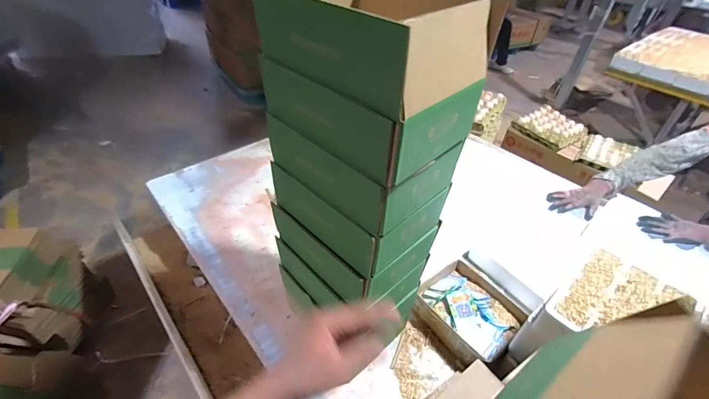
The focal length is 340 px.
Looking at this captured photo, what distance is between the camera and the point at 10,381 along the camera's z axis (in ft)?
3.808

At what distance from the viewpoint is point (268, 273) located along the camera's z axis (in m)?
0.943

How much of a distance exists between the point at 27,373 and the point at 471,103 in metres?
1.654

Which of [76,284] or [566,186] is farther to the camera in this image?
[76,284]

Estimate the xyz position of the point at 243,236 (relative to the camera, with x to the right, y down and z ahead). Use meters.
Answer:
(-0.337, 0.112, 1.029)

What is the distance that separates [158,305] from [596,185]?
134.7cm

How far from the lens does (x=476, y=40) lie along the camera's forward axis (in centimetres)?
41.0

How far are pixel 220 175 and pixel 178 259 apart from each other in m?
0.324

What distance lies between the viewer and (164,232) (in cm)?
127.5

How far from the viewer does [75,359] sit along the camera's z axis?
4.255 feet

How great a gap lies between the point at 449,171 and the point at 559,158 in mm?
1412

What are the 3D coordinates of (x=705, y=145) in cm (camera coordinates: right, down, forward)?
(100.5, -15.5, 96.7)

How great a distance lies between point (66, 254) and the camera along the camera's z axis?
1.268 meters

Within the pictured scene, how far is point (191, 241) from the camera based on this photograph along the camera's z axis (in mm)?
1015

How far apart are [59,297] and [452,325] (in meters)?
1.380

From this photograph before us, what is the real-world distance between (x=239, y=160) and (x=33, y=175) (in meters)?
1.769

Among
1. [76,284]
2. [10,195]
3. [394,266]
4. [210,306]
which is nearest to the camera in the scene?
[394,266]

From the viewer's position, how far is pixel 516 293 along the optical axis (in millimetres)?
906

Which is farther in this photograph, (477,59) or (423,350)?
(423,350)

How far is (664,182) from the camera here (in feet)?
4.689

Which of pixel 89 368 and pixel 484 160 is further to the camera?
pixel 89 368

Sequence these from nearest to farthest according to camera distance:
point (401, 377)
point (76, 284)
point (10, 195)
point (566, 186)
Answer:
1. point (401, 377)
2. point (566, 186)
3. point (76, 284)
4. point (10, 195)

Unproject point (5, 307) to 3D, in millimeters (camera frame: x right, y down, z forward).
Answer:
(-1089, 336, 1057)
